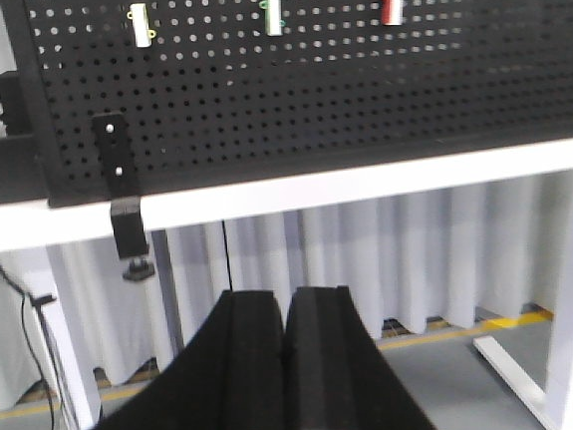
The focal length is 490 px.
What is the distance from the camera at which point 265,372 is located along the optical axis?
89 millimetres

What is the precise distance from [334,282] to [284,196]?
940 millimetres

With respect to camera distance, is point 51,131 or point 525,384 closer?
point 51,131

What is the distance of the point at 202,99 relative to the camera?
50.7cm

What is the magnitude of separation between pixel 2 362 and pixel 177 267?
54.2 cm

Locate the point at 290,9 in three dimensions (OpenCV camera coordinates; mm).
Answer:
(4, -209, 494)

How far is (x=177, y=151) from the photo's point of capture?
0.523 m

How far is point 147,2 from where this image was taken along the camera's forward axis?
1.515ft

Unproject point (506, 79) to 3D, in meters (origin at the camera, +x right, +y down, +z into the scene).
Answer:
(0.259, -0.160, 0.578)

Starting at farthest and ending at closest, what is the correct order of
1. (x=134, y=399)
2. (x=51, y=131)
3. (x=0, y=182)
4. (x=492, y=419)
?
1. (x=492, y=419)
2. (x=0, y=182)
3. (x=51, y=131)
4. (x=134, y=399)

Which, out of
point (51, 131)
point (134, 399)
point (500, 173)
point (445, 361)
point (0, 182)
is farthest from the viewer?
point (445, 361)

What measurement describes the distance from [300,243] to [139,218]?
35.97 inches

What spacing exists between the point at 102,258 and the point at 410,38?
1030 millimetres

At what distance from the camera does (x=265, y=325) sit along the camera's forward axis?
0.337 ft

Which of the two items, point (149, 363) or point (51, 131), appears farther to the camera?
point (149, 363)

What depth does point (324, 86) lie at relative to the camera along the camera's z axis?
53.0 centimetres

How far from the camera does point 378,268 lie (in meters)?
1.449

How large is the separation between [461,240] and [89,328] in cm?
110.3

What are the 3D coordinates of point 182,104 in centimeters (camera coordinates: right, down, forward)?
(-10.7, -11.5, 50.4)

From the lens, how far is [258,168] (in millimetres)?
550

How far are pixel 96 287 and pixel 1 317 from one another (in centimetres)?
26.6

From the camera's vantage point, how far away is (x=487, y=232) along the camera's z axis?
5.066 feet

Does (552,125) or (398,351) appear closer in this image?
(552,125)
